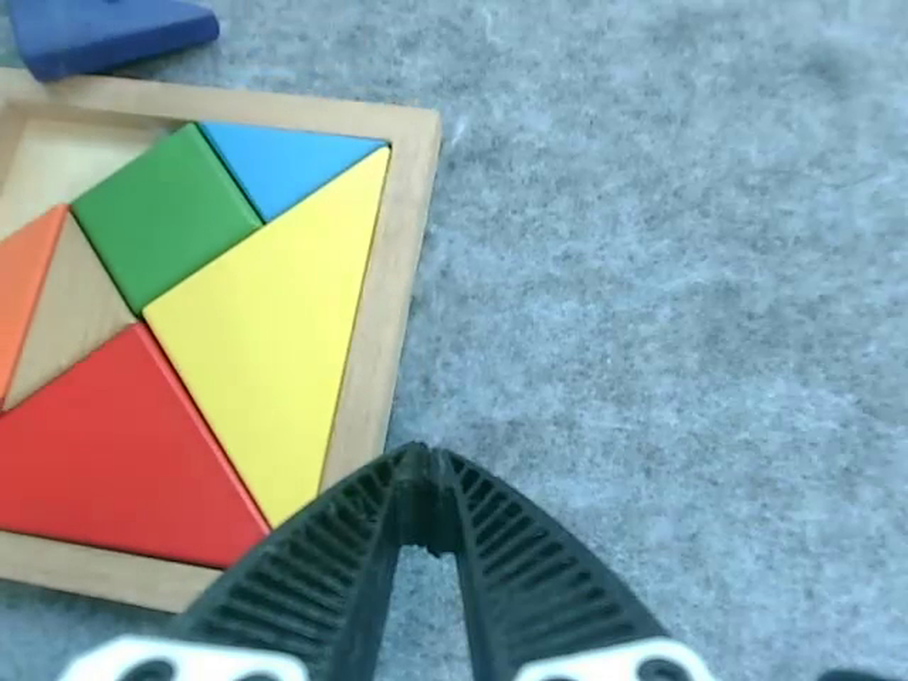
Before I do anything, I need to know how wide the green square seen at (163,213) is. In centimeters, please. about 3.5 cm
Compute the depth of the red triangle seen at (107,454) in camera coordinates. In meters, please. about 0.135 m
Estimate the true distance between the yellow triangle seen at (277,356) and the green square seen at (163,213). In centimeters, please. about 4.4 cm
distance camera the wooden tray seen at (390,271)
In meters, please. about 0.143 m
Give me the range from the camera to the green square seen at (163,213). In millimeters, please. about 148 mm
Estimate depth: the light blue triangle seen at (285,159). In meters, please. about 0.151 m
